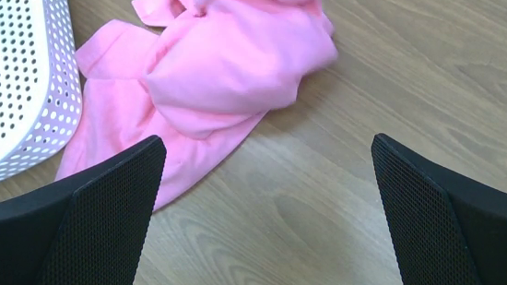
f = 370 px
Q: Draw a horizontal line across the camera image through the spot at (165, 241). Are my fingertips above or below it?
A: Above
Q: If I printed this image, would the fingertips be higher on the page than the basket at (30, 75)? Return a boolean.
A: False
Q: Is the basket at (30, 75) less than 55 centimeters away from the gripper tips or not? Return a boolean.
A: True
